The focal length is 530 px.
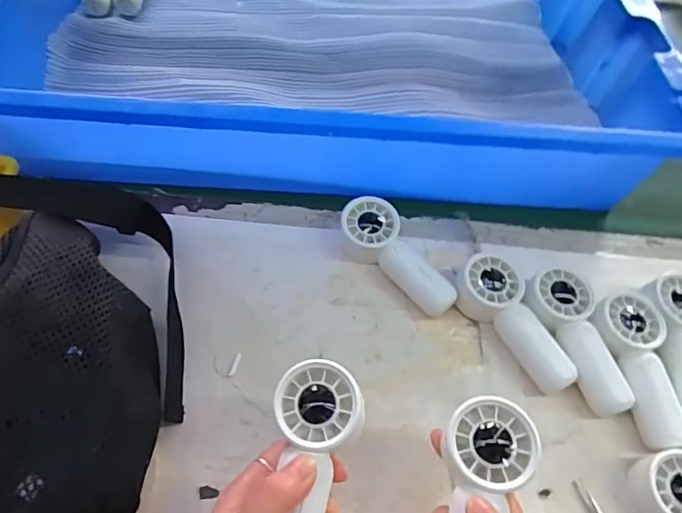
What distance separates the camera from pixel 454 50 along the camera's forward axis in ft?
1.989

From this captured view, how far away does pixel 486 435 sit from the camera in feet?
0.960

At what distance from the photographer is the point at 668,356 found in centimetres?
40.8

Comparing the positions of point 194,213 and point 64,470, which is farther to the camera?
point 194,213

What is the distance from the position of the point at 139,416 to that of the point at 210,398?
0.063 m

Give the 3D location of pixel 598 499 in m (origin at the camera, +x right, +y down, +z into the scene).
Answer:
(0.168, 0.160, 0.370)

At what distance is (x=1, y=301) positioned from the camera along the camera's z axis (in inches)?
10.72

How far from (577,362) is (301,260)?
0.220m

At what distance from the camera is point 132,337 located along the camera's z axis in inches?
12.85

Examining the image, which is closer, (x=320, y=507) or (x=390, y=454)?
(x=320, y=507)

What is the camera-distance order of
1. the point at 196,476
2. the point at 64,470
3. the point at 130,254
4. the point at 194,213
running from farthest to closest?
the point at 194,213
the point at 130,254
the point at 196,476
the point at 64,470

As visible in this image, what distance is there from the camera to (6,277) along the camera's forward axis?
0.931 feet

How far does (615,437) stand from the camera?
39.3cm

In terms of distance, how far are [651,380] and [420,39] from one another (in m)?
0.418

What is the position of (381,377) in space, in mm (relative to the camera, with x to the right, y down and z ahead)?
(28, 88, 396)

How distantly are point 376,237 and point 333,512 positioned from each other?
211mm

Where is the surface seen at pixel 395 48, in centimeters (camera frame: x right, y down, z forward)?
(6.2, -24.1, 61.0)

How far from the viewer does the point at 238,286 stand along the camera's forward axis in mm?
416

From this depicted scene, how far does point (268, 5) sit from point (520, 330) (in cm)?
48.0

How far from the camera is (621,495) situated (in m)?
0.372

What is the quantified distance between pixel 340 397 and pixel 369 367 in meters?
0.108

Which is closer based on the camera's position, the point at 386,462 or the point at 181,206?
the point at 386,462

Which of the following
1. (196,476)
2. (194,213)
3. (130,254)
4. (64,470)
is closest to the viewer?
(64,470)
